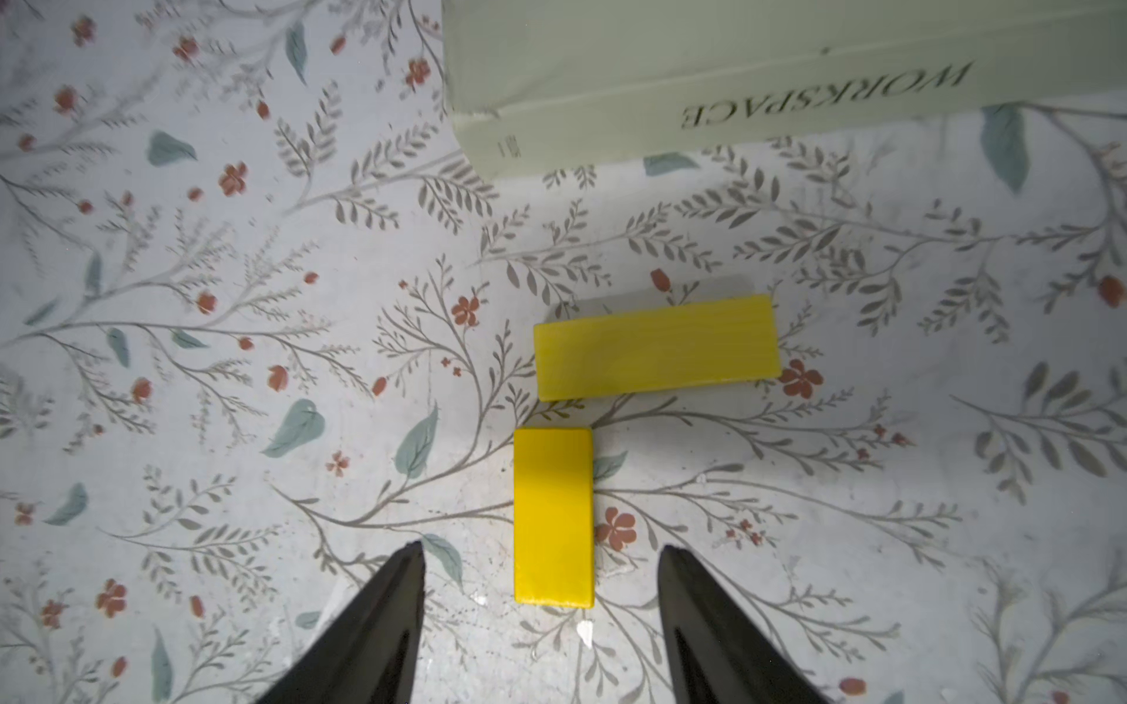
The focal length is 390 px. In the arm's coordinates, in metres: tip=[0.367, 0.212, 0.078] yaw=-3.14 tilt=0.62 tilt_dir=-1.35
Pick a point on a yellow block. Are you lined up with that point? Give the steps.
Yellow block: at (553, 453)
Where the gripper would land if lowered straight down: (569, 513)
Error right in the picture ≈ -0.006 m
Error up in the picture ≈ 0.021 m
Picture right, in the arm's axes = (cos(yaw), sin(yaw)) = (cos(-3.14), sin(-3.14)) = (-1.000, -0.002)
Picture up, in the arm's axes = (-sin(yaw), cos(yaw)) = (0.002, -1.000)
Move = error right × picture right + error up × picture up = -0.006 × (-1.000, -0.002) + 0.021 × (0.002, -1.000) = (0.006, -0.021) m
New position = tip + move = (0.367, 0.212) + (0.006, -0.021) = (0.373, 0.191) m
Distance to move = √(0.006² + (-0.021)²) = 0.022 m
Lined up (within 0.02 m)? 0.022 ≥ 0.02, so no
